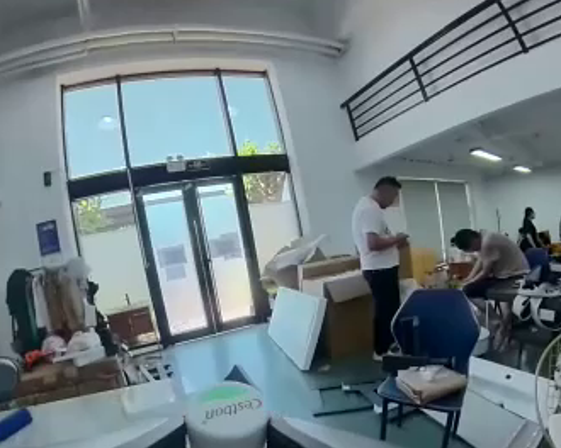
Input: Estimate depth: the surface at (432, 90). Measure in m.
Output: ~3.32 m
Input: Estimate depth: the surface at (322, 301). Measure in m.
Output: ~2.13 m
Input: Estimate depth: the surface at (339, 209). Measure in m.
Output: ~4.30 m
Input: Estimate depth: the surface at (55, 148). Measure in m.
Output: ~2.71 m
